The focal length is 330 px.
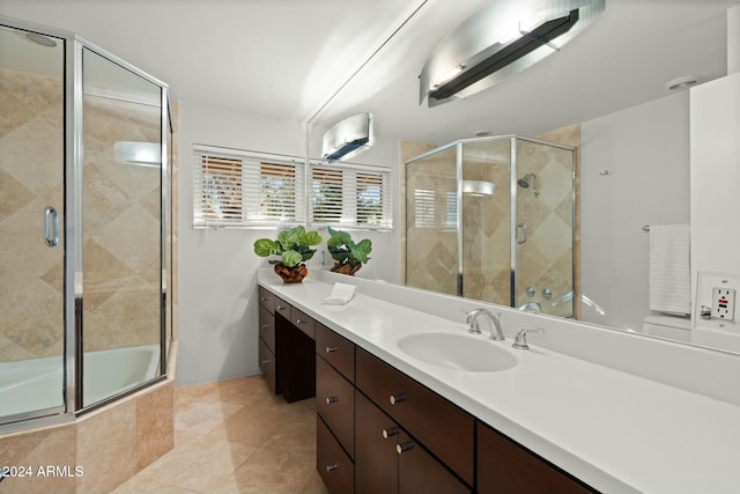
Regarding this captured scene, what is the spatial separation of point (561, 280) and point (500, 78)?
0.75 meters

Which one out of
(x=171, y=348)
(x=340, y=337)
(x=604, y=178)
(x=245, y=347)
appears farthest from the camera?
(x=245, y=347)

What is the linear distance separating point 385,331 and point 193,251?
201 centimetres

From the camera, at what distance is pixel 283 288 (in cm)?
239

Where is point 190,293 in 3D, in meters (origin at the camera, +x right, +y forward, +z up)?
(-1.41, 2.60, -0.36)

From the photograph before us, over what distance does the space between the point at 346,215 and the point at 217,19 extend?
1228 millimetres

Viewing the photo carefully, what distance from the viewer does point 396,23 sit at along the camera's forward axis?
1695 mm

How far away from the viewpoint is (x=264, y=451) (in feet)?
5.92

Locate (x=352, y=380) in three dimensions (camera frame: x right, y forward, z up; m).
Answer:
(-0.06, 1.19, -0.48)

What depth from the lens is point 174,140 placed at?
2.54m

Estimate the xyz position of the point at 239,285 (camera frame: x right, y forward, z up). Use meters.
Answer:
(-1.08, 2.76, -0.32)

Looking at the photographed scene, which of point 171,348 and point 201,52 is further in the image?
point 171,348

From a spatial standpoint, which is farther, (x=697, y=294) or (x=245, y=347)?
(x=245, y=347)

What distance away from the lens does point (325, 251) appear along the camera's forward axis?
263 cm

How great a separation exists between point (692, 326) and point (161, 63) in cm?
274

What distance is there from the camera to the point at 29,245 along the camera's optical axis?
212 cm

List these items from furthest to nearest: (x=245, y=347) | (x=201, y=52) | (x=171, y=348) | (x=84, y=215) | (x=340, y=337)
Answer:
(x=245, y=347) > (x=171, y=348) > (x=201, y=52) > (x=84, y=215) > (x=340, y=337)

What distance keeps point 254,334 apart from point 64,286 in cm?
150

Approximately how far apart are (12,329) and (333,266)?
2080 mm

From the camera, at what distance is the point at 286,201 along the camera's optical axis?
8.91ft

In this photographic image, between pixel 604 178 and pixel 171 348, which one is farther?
pixel 171 348

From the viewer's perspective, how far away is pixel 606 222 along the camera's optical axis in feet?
2.78

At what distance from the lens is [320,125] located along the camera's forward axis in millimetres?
2438
